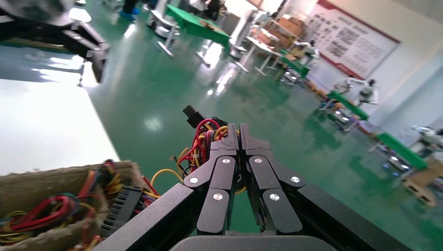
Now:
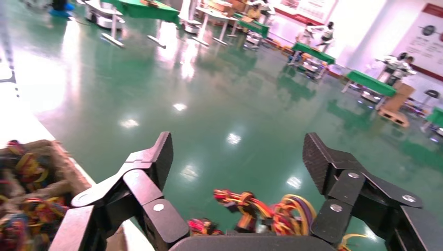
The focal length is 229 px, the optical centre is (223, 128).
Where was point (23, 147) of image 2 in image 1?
[114, 167]
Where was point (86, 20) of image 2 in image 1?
[146, 25]
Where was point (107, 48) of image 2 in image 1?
[157, 54]
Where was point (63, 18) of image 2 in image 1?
[128, 20]
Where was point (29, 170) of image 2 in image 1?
[114, 188]
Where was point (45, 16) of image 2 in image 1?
[113, 15]
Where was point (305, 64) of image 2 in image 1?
[337, 113]
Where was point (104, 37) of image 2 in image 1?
[157, 44]
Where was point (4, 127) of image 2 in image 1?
[76, 124]
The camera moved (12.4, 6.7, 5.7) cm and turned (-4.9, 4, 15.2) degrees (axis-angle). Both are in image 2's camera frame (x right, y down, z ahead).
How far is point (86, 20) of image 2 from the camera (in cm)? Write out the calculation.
Same point in image 1: (146, 25)
Lens distortion: small
Without the rotation = (146, 25) rotated by (4.9, -4, -15.2) degrees = (95, 25)
Parallax in x = 95 − 86 = 9 px, too small to triangulate
Depth by eye ≈ 370.7 cm
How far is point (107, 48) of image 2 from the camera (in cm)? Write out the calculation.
Same point in image 1: (157, 54)
Lens distortion: small
Without the rotation = (157, 54) rotated by (4.9, -4, -15.2) degrees = (116, 53)
Parallax in x = 116 − 107 = 9 px, too small to triangulate
Depth by eye ≈ 312.1 cm
